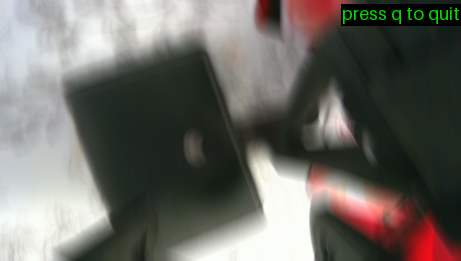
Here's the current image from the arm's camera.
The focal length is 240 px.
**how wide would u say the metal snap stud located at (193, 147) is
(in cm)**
1.1 centimetres wide.

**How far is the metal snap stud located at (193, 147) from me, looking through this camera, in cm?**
Depth: 12.5 centimetres.

